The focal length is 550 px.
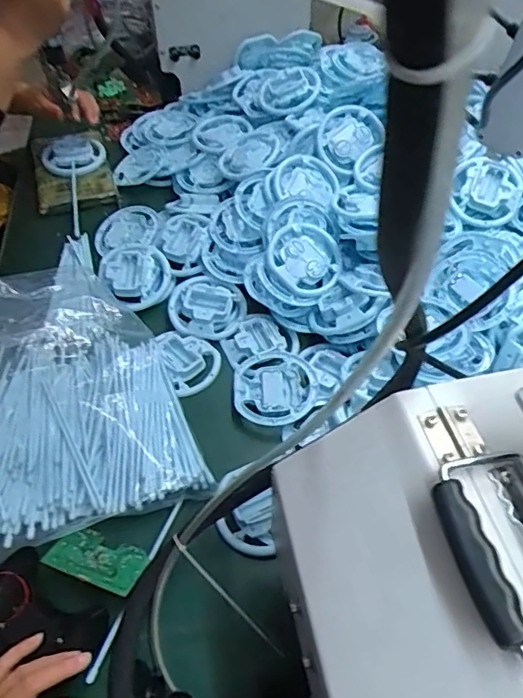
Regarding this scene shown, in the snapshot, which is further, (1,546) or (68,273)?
(68,273)

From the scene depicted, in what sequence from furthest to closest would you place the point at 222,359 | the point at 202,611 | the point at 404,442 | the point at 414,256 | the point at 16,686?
the point at 222,359 → the point at 202,611 → the point at 16,686 → the point at 404,442 → the point at 414,256

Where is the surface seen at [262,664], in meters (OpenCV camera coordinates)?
(0.001, 0.294, 0.508)

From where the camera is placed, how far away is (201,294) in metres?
0.764

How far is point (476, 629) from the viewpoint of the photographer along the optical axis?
266mm

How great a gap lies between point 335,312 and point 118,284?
1.017 ft

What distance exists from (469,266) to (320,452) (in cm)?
43.8

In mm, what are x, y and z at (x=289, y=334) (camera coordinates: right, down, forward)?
(38, -20, 742)

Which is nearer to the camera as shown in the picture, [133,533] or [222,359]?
[133,533]

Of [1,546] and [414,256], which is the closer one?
[414,256]

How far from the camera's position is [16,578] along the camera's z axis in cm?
52.1

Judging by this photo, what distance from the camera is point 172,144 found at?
1037 mm

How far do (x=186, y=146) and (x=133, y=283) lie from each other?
37.3 cm

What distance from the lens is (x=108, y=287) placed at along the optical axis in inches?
30.43

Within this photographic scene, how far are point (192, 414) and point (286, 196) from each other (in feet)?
1.138

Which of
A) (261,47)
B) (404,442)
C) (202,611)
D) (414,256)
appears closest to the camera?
(414,256)

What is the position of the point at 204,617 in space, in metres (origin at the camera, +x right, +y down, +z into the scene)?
(-0.055, 0.260, 0.528)

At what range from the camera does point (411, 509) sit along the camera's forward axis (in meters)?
0.304

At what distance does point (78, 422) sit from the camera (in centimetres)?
62.5

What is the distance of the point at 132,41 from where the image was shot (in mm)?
1210

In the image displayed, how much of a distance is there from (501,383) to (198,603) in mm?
367

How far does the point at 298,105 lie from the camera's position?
3.127 ft

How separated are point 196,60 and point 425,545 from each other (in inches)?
45.86
